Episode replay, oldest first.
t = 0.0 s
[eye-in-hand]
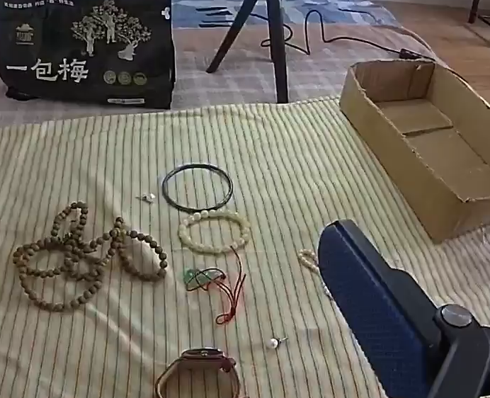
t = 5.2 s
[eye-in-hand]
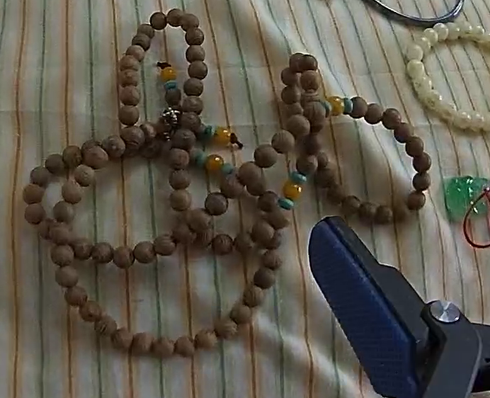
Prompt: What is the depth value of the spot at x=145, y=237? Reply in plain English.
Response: About 5.3 in.

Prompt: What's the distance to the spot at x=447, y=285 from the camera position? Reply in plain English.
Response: I'd estimate 5.9 in.

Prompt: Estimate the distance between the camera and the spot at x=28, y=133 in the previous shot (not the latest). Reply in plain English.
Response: Somewhere near 18.0 in.

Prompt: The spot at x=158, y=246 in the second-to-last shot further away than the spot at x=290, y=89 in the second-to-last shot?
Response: no

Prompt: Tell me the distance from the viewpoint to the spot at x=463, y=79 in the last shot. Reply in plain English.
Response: About 6.7 in from the camera.

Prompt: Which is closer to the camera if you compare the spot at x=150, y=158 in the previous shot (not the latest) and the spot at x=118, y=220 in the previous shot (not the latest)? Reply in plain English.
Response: The spot at x=118, y=220 in the previous shot (not the latest).

